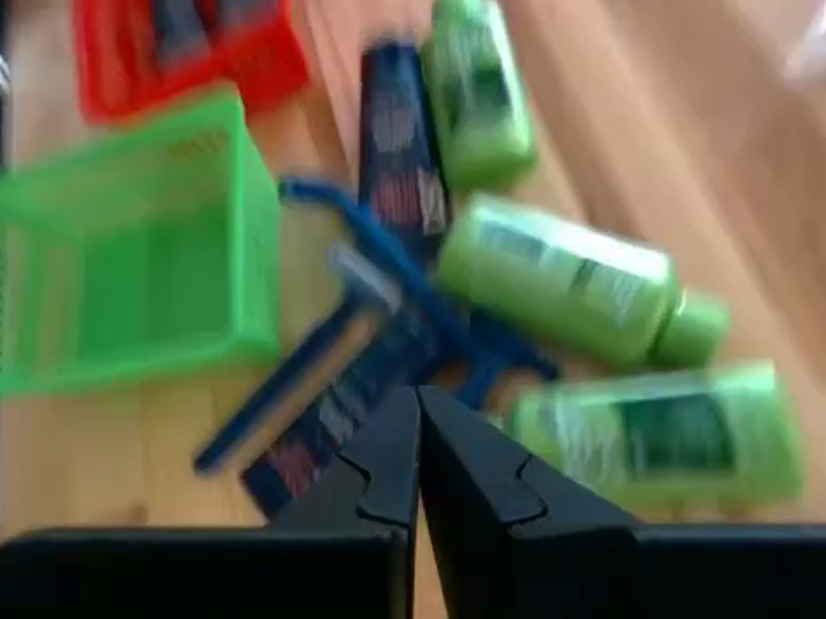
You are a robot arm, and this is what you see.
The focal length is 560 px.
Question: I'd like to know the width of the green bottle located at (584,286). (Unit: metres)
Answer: 0.042m

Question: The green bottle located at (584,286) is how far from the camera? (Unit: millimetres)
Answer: 191mm

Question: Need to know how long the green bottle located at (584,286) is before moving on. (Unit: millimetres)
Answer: 97mm

